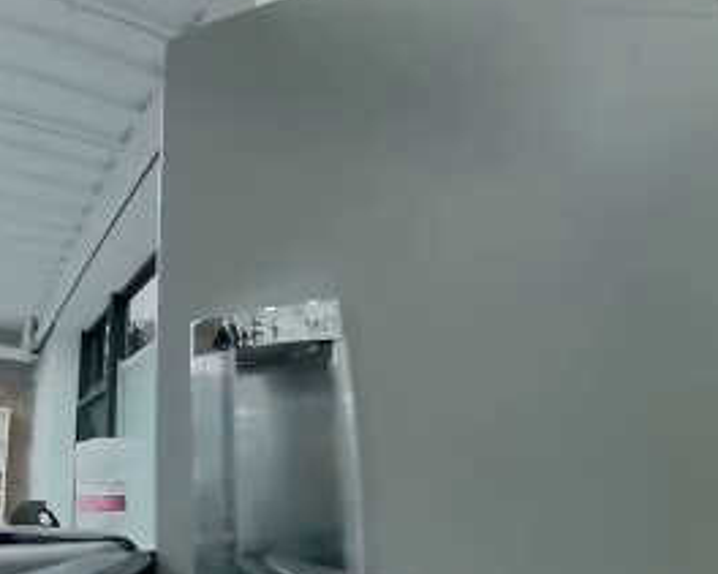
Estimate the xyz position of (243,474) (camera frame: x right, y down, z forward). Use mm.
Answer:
(-28, 49, 96)

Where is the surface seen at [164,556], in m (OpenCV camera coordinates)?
(-0.048, 0.073, 0.086)

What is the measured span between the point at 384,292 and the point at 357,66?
0.078 m

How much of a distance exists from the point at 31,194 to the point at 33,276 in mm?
1072

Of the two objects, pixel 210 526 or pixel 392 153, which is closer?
pixel 210 526

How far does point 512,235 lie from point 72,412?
148.49 inches

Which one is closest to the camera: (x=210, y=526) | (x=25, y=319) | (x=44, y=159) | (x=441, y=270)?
(x=210, y=526)

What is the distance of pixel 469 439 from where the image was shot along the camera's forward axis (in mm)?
102

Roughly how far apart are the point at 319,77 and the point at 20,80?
2.093 m

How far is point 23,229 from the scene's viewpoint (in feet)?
7.089

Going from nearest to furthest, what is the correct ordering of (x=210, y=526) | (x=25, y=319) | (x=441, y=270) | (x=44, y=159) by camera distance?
1. (x=210, y=526)
2. (x=441, y=270)
3. (x=44, y=159)
4. (x=25, y=319)

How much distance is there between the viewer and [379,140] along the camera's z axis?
0.127m

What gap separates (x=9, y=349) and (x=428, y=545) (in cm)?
448.8

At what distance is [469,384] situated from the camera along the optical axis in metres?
0.106

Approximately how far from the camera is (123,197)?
6.422ft

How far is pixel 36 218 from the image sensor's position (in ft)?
7.011

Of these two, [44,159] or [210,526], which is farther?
[44,159]

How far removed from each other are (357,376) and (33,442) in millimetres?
4192

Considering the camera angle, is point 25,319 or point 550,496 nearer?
point 550,496

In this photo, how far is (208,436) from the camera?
3.85 inches

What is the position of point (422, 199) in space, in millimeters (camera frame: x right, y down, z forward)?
(18, -24, 121)

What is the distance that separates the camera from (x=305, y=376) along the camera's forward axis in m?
0.106

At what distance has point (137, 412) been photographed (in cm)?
218.8
